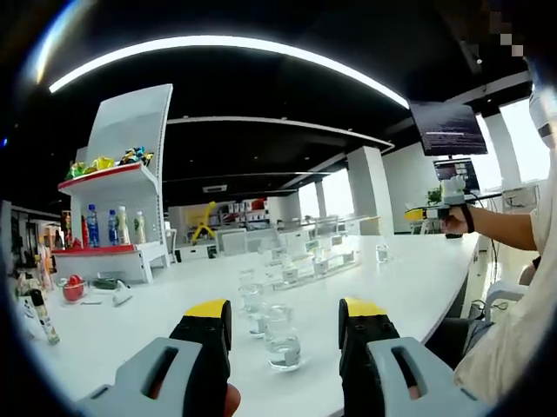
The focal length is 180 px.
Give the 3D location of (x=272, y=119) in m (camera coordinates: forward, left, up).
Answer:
(2.940, 0.195, 1.617)

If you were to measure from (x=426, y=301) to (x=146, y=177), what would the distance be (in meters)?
1.16

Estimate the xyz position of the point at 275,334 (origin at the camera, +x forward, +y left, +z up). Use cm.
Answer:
(18.9, 1.0, -15.0)

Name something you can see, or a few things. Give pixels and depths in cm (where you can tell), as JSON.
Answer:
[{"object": "clear acrylic reagent rack", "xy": [313, 264]}, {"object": "white table", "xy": [157, 317], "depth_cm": 31.2}, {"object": "white display shelf", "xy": [130, 187], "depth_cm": 75.8}]

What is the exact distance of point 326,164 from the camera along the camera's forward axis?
5448mm

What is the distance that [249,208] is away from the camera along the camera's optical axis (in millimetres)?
5789

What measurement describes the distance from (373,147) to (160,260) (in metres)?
5.30

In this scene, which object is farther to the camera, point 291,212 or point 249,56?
point 291,212

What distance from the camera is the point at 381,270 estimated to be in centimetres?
49.4

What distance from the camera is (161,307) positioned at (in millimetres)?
375

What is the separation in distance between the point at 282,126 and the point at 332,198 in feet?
10.46

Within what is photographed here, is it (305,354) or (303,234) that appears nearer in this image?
(305,354)

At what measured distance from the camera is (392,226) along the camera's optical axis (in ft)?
14.22

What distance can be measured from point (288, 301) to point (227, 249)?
94.0 cm

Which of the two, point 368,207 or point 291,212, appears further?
point 291,212

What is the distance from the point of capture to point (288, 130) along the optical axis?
3573 millimetres

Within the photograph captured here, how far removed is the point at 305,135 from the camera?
3856 mm

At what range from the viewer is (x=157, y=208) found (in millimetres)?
901
